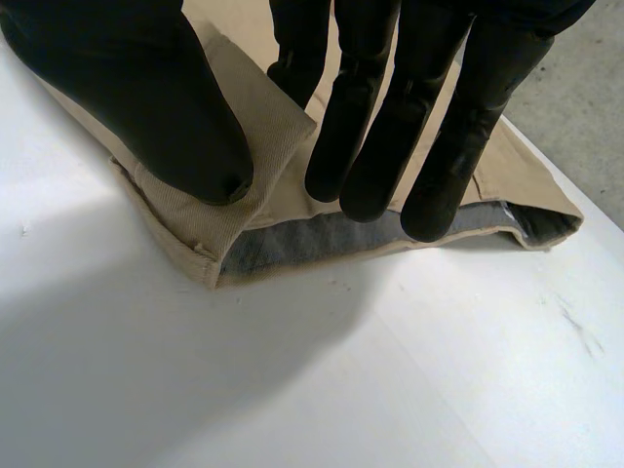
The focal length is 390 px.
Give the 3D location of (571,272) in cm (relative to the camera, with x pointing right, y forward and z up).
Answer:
(21.8, 31.5, -3.5)

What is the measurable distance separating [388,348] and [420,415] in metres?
0.027

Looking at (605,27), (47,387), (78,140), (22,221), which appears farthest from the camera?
(605,27)

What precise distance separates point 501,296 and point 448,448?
0.116m

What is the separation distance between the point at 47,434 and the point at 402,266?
15.7 cm

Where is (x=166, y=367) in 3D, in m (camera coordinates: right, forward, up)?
(-0.041, 0.109, -0.039)

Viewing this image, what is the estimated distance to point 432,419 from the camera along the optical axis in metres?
0.148

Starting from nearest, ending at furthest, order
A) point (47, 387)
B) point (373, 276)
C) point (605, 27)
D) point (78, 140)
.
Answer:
point (47, 387)
point (78, 140)
point (373, 276)
point (605, 27)

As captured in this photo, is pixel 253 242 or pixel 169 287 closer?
pixel 169 287

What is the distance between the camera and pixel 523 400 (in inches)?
7.24

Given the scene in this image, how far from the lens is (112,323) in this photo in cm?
10.9

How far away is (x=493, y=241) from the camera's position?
0.892 feet

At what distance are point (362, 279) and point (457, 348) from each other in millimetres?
57

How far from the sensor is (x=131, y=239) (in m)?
0.128

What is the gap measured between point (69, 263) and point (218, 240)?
44mm

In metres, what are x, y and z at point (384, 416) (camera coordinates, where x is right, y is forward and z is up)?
(0.027, 0.138, -0.067)

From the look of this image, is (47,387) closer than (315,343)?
Yes

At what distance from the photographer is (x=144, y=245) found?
12.9 cm

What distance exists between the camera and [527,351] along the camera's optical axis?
21.1cm

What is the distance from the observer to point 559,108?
1.808 feet

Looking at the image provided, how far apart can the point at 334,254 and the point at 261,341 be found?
0.188 ft

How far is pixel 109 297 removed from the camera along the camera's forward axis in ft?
0.369

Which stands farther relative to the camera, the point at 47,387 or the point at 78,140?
the point at 78,140
